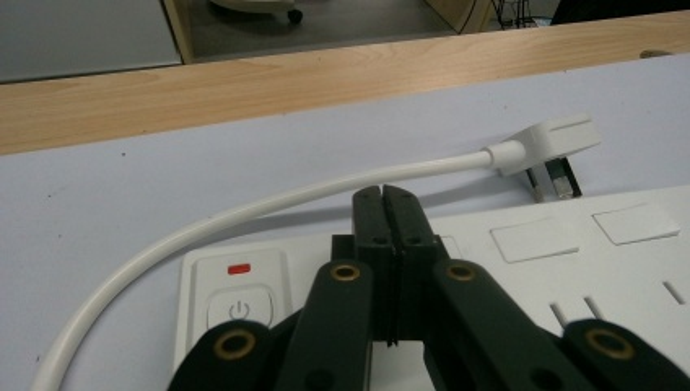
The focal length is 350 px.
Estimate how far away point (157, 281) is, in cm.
13.4
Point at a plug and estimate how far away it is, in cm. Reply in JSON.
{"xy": [563, 136], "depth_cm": 15.2}
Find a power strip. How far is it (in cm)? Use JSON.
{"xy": [585, 256], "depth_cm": 12.4}
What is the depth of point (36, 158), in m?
0.167
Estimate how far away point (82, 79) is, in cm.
24.3
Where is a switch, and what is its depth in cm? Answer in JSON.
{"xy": [238, 305], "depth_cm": 10.3}
